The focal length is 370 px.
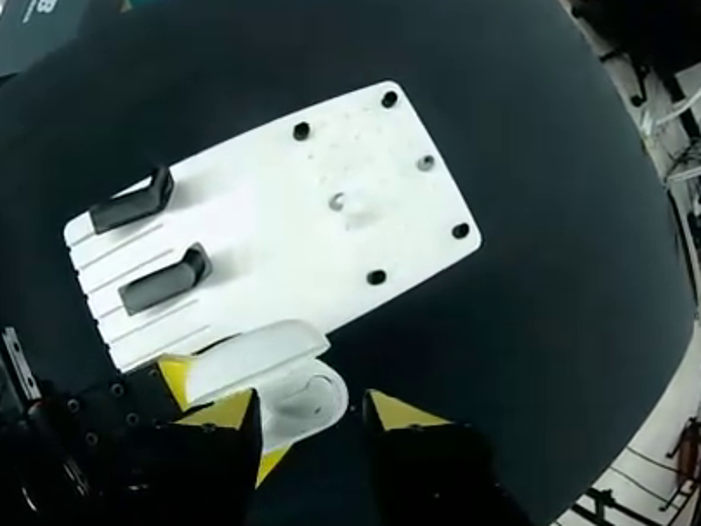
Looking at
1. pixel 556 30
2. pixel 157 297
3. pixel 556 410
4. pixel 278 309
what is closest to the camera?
pixel 157 297

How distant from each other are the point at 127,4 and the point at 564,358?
3.944 feet

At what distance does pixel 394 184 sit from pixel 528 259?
0.15 metres

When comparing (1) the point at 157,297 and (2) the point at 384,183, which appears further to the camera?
(2) the point at 384,183

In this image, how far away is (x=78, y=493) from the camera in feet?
0.30

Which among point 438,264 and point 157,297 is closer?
point 157,297

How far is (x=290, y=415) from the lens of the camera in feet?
0.38

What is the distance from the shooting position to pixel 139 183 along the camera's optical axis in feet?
0.79

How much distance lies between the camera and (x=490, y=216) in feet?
1.00

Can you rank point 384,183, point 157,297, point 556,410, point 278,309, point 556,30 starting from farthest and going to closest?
point 556,30 > point 556,410 > point 384,183 > point 278,309 > point 157,297

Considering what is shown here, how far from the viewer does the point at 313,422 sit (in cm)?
11.5

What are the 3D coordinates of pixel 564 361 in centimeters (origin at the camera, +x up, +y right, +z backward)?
(-9.9, 21.8, -31.6)

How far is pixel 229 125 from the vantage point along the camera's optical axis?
25.9 cm

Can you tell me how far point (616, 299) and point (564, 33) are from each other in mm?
356

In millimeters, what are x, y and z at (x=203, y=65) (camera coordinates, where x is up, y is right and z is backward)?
(168, -120, -258)

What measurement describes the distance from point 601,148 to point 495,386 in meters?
0.31

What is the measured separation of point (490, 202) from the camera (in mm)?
305

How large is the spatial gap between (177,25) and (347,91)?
17.2 cm

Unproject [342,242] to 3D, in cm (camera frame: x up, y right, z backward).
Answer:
(1.5, -0.6, -26.3)

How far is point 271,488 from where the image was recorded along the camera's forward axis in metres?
0.24

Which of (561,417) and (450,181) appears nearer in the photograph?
(450,181)

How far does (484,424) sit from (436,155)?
9.31 inches

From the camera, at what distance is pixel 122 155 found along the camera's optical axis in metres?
0.24
